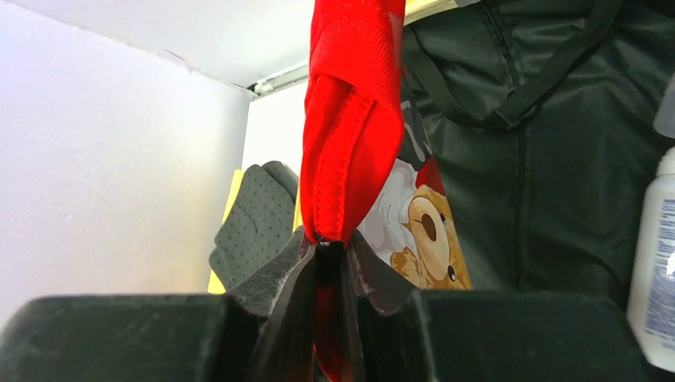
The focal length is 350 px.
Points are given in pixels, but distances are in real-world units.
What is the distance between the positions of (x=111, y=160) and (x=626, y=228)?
72.7cm

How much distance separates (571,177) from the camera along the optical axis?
29.2cm

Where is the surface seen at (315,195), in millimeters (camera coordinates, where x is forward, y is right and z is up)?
(121, -7, -2)

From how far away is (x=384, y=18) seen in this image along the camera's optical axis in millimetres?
115

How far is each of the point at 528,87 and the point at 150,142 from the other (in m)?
0.638

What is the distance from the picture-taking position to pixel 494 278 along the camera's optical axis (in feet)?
1.053

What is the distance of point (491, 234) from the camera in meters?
0.321

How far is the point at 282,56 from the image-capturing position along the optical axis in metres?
0.614

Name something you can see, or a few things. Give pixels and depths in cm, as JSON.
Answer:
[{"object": "red shirt", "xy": [350, 119], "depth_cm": 11.9}]

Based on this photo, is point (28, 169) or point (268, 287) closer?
point (268, 287)

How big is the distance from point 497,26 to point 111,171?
64.4 centimetres

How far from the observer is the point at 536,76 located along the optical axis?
31.7cm

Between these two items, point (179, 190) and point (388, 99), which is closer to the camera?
point (388, 99)

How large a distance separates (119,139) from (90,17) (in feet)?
0.661

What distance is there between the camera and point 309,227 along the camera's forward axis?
0.404 feet

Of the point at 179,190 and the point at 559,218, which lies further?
the point at 179,190

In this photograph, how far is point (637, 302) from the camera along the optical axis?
239mm

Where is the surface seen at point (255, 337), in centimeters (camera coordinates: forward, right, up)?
(4.6, -1.1, -2.0)
